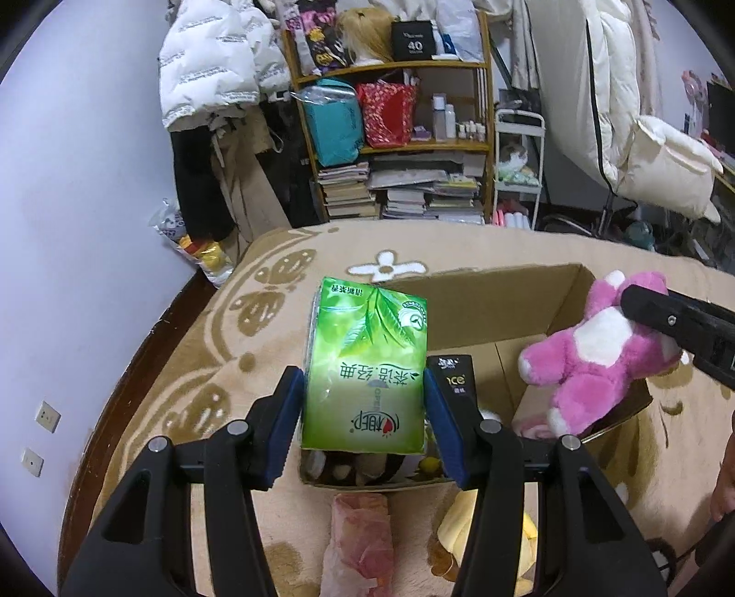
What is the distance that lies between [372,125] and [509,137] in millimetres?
583

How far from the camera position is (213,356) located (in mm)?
346

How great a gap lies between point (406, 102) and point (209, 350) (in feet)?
3.11

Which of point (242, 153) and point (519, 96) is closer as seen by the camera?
point (519, 96)

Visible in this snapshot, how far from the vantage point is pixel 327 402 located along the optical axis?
3.95 inches

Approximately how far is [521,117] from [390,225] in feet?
2.39

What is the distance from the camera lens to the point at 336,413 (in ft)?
0.33

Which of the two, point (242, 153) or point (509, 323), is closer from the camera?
point (509, 323)

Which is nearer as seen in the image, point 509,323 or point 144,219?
point 509,323

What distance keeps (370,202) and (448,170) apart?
0.35 metres

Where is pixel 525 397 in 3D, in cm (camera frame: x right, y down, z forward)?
(14.4, 8.7, 21.1)

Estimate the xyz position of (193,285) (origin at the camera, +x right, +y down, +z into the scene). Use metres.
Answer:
(-0.779, -0.065, 1.133)

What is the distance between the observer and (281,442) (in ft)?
0.26

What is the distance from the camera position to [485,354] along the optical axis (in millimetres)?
274

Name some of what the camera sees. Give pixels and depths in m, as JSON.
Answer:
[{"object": "open cardboard box", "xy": [496, 303], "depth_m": 0.234}, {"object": "pink plastic bag", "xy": [359, 537], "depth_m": 0.159}, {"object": "cluttered bookshelf", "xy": [404, 138], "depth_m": 0.895}, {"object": "green tissue pack", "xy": [368, 368], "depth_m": 0.108}]

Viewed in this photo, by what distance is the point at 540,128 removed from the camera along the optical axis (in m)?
0.71

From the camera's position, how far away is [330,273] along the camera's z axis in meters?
0.42

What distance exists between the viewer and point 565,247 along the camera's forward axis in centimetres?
40.3
